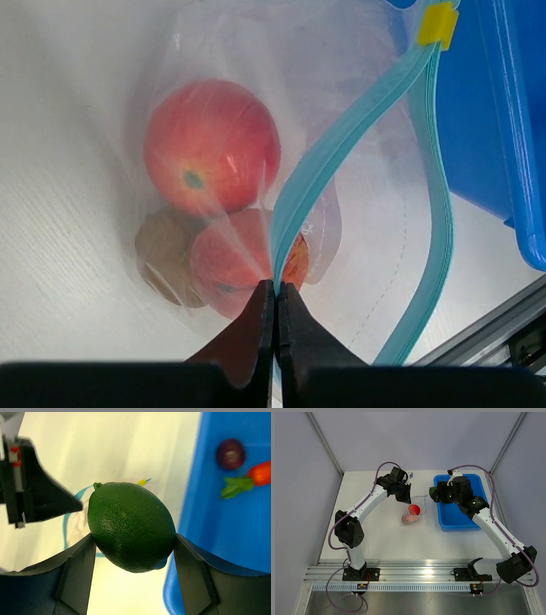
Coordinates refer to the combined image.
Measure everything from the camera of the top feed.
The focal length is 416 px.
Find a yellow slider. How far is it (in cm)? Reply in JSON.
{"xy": [436, 24], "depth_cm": 13.3}
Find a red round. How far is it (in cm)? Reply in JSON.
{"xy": [210, 155], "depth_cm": 21.3}
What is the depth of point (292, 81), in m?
0.298
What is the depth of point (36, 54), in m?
0.239
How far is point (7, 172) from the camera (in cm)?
25.1
